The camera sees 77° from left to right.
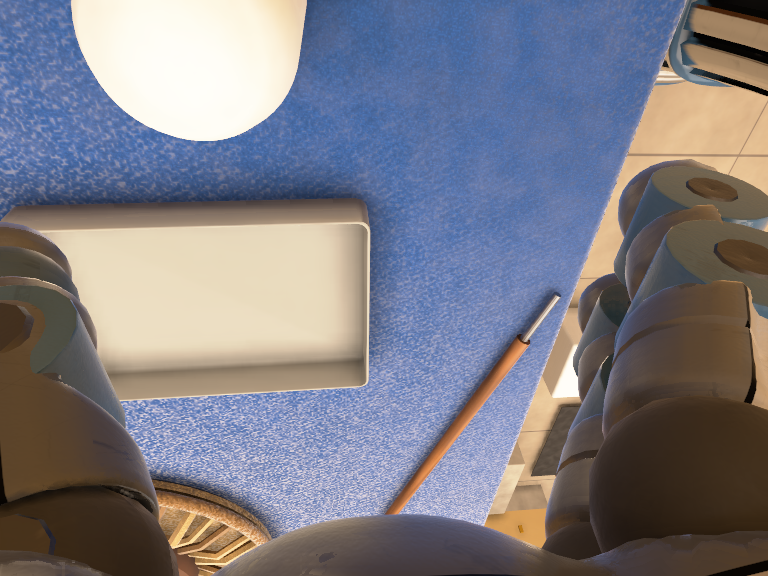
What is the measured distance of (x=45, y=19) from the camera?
1.215 feet

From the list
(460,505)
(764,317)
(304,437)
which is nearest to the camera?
(764,317)

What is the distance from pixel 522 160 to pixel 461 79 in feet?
0.35

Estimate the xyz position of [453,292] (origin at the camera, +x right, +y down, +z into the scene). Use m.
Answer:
(0.084, 0.005, 0.586)

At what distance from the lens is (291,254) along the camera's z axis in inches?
20.67

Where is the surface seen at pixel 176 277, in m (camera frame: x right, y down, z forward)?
(-0.226, -0.011, 0.529)

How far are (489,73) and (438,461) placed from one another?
59.6 cm

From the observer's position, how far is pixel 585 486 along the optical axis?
0.08m

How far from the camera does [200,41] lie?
21.5 centimetres

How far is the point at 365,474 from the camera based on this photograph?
829 mm

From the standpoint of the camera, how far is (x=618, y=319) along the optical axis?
108mm

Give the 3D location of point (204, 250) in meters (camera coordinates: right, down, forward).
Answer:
(-0.189, -0.039, 0.511)

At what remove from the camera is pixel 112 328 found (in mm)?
566

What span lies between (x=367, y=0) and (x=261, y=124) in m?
0.14

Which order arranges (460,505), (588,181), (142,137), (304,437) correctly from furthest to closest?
(460,505) > (304,437) > (588,181) > (142,137)

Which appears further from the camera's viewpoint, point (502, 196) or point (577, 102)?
point (502, 196)

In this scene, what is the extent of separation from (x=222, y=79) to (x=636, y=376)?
227 mm

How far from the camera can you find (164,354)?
1.971ft

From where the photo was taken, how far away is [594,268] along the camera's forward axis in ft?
5.06

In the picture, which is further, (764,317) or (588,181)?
(588,181)

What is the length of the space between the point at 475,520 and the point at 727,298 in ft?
3.41

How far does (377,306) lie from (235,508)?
1.613 ft

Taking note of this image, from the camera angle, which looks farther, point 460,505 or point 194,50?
point 460,505
